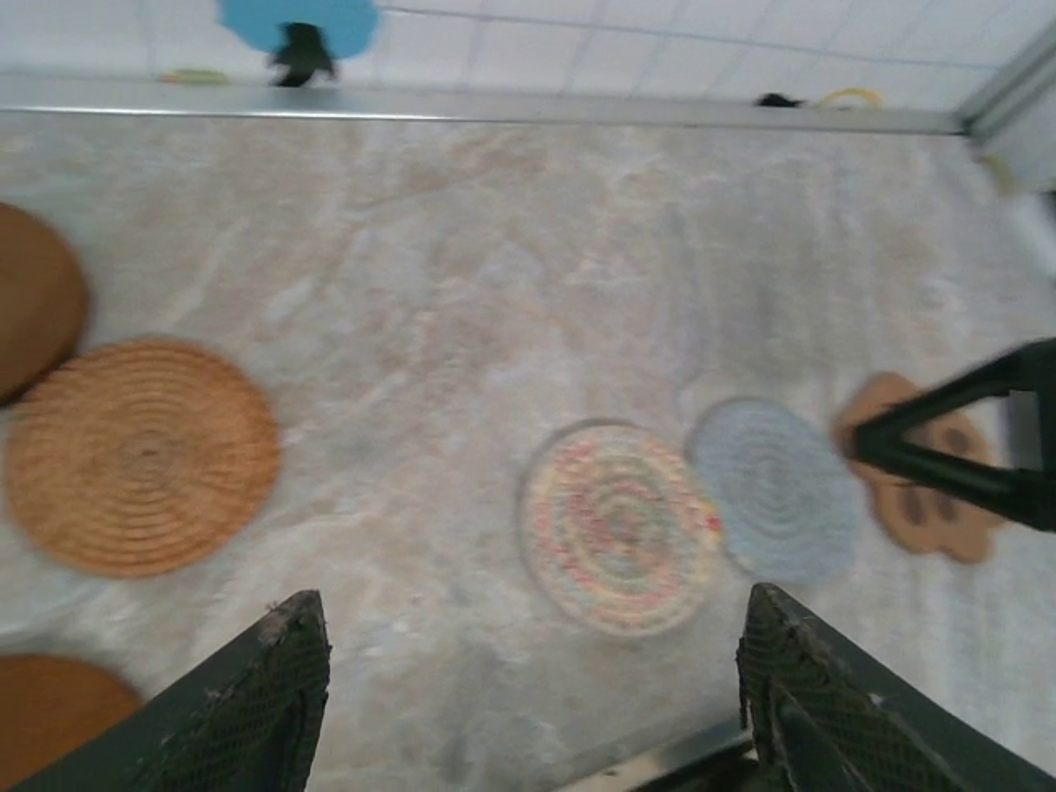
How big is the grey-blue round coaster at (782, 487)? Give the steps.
Physical span ≈ 10.9 cm
Edge pixels: (742, 400), (818, 581)
Span in the image = √((818 - 742)² + (581 - 400)²) = 196 px
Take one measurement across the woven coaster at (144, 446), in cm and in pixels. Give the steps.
Physical span ≈ 10.6 cm
Edge pixels: (142, 340), (142, 575)
Span in the image = 575 - 340 = 235 px
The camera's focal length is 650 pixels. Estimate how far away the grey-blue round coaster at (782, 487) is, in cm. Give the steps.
Depth = focal length × physical span / span in the image = 650 × 10.9 / 196 = 36.1 cm
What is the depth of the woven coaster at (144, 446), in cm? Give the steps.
Depth = focal length × physical span / span in the image = 650 × 10.6 / 235 = 29.3 cm
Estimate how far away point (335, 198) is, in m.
0.36
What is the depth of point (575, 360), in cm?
36.8
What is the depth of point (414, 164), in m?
0.39
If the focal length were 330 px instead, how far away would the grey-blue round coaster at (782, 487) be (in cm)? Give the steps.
Depth = focal length × physical span / span in the image = 330 × 10.9 / 196 = 18.4 cm
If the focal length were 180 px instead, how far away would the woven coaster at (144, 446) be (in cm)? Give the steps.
Depth = focal length × physical span / span in the image = 180 × 10.6 / 235 = 8.1 cm
